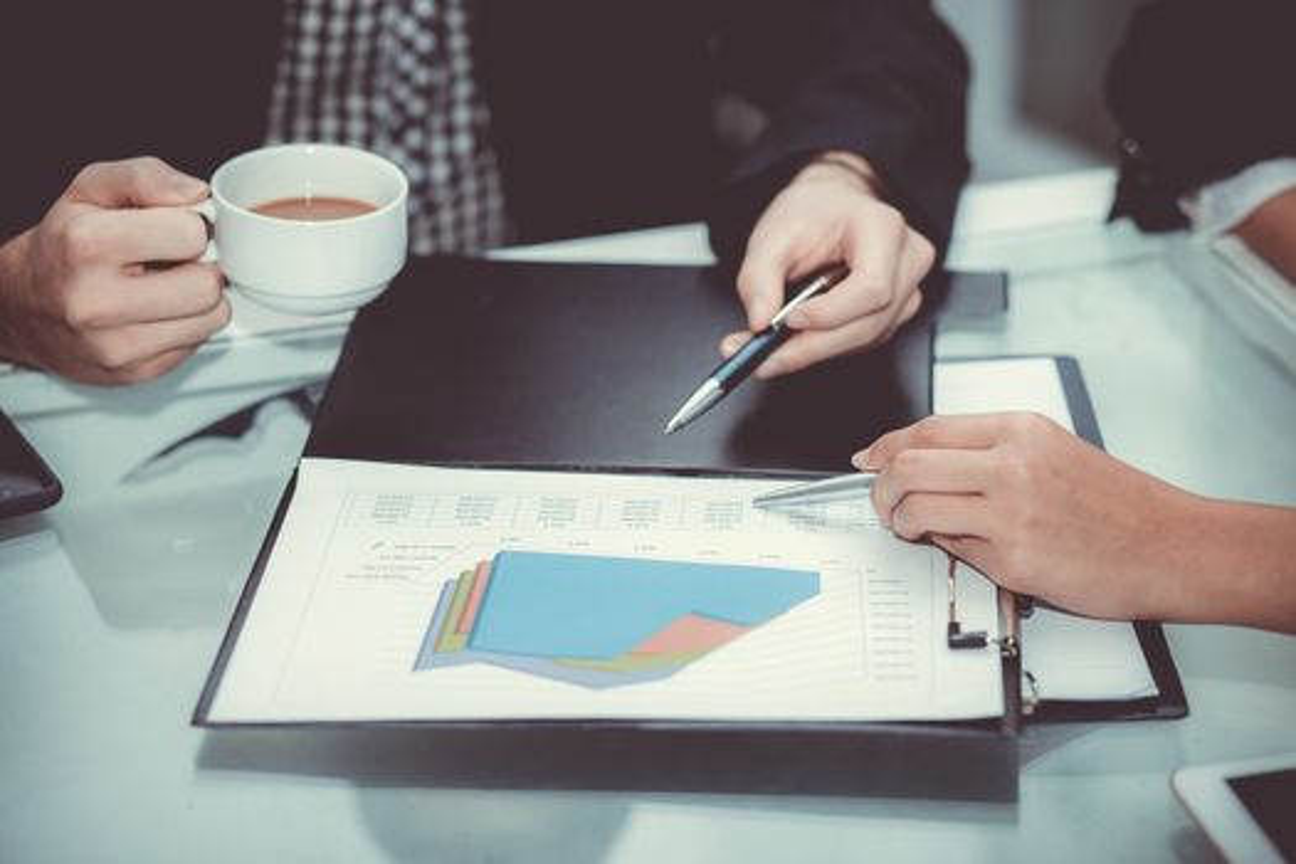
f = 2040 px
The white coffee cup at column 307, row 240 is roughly ninety-two millimetres across.
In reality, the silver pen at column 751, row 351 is eleven millimetres wide.
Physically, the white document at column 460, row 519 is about two hundred eighty-nine millimetres in length.
